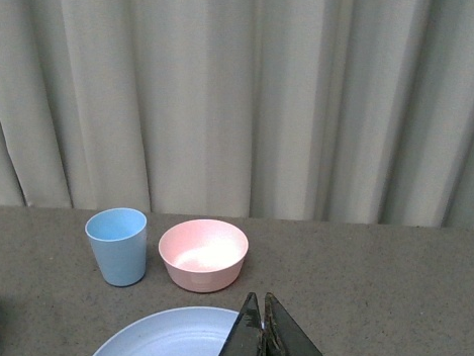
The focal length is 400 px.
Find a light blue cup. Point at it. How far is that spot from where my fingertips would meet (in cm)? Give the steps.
Where the fingertips would meet: pixel (248, 302), depth ≈ 10.0 cm
Light blue cup: pixel (127, 265), depth ≈ 52.1 cm
Ahead = object depth − fingertip depth = 52.1 − 10.0 = 42.1 cm
Right of the fingertips ≈ -12.3 cm
Down from the fingertips ≈ 4.6 cm
Total distance = √(ahead² + right² + down²) = √(42.1² + (-12.3)² + 4.6²) = 44.1 cm
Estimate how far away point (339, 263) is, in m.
0.58
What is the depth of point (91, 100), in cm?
60.4
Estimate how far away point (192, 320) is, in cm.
45.6
